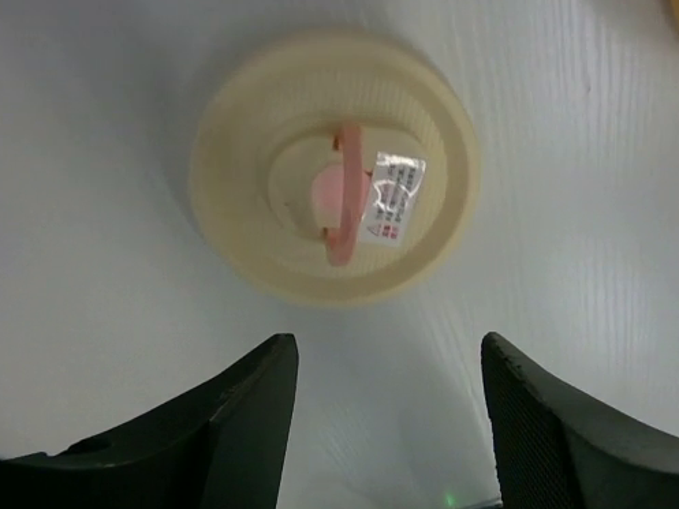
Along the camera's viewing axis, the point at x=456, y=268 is 25.5 cm out.
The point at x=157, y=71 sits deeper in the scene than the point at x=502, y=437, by 8.5 cm.
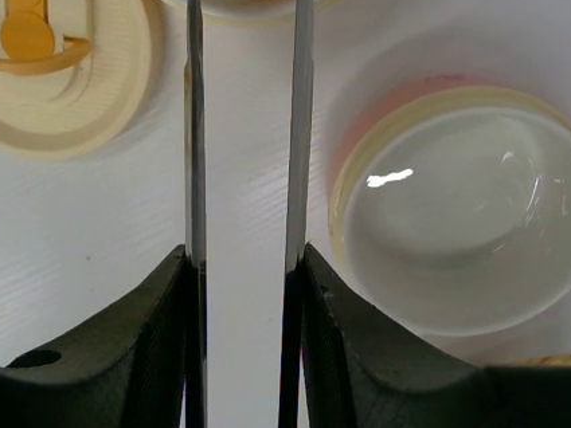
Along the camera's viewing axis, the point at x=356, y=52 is 24.4 cm out.
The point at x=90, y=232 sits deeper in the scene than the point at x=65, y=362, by 21.6 cm.
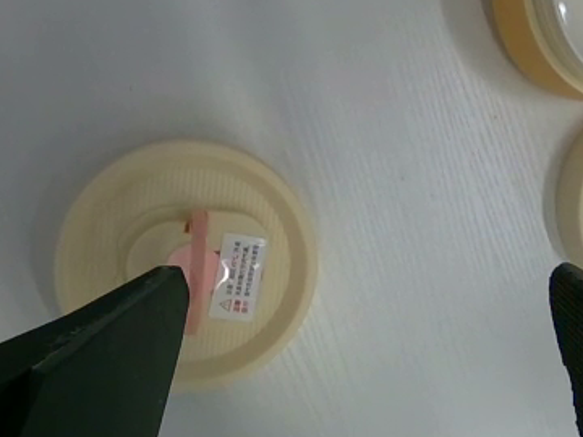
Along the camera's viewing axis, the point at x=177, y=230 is 28.3 cm out.
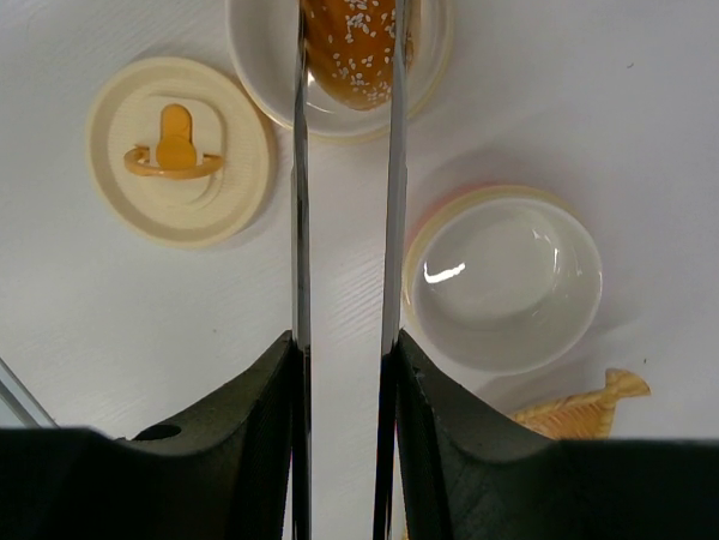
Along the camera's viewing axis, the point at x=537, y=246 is 30.2 cm out.
